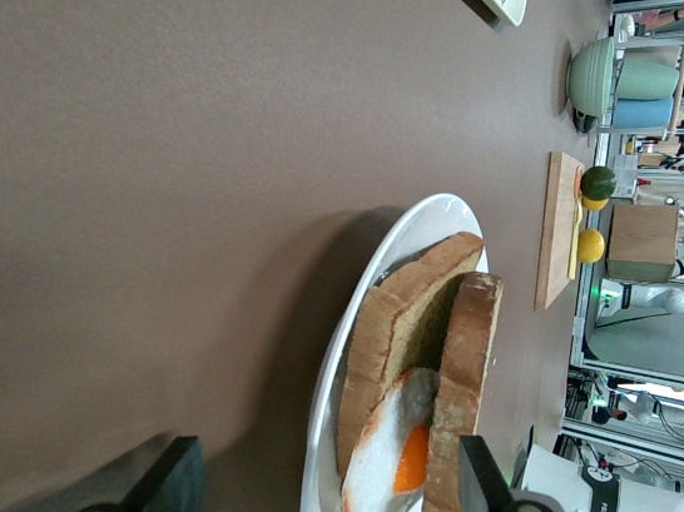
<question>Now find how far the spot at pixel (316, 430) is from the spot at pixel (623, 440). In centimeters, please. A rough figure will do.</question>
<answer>about 145 cm</answer>
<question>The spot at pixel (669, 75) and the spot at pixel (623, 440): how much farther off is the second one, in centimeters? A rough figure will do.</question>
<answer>about 35 cm</answer>
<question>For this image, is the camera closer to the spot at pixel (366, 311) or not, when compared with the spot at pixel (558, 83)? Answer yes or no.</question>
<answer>yes</answer>
